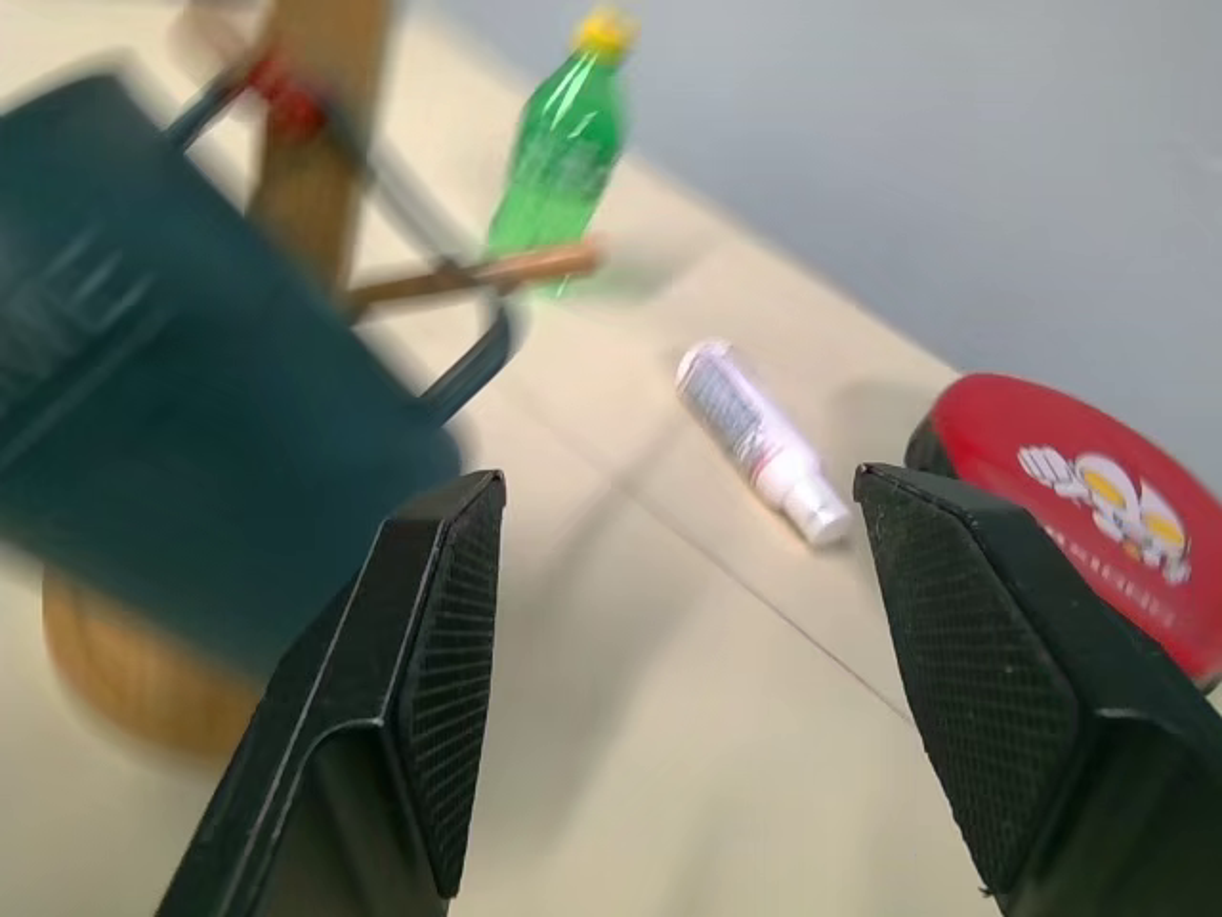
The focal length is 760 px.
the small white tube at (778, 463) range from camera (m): 0.377
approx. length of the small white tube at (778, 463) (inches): 5.2
